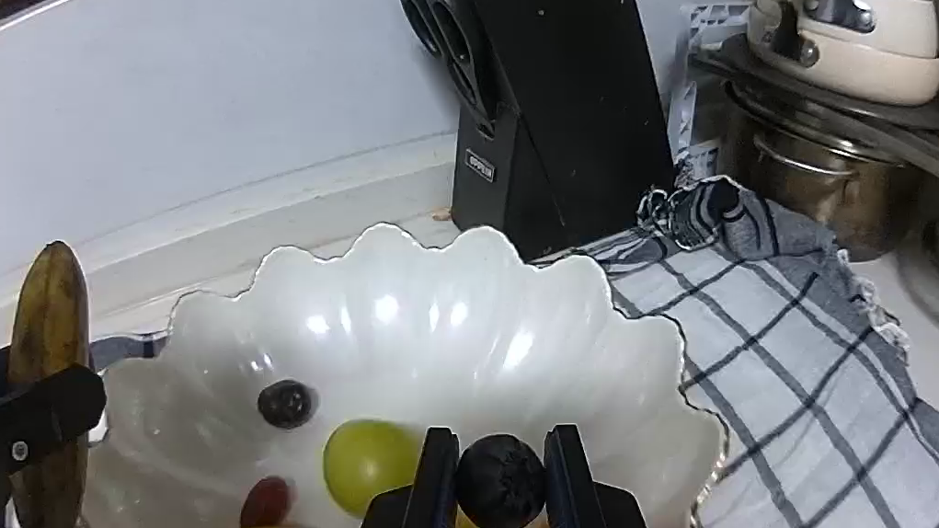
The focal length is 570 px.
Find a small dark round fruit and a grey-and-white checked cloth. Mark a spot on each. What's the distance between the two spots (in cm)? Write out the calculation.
Small dark round fruit: pixel (503, 483), depth ≈ 10.7 cm
Grey-and-white checked cloth: pixel (906, 444), depth ≈ 25.2 cm
Offset across the image ≈ 23.4 cm
Depth offset = 25.2 − 10.7 = 14.5 cm
Total distance = √(offset across the image² + depth offset²) = √(23.4² + 14.5²) = 27.5 cm
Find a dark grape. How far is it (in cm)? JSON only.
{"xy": [285, 403], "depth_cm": 28.3}
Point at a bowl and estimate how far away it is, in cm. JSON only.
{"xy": [492, 325], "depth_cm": 31.5}
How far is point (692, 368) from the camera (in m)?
0.327
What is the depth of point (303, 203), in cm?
42.4
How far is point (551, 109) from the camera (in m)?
0.347
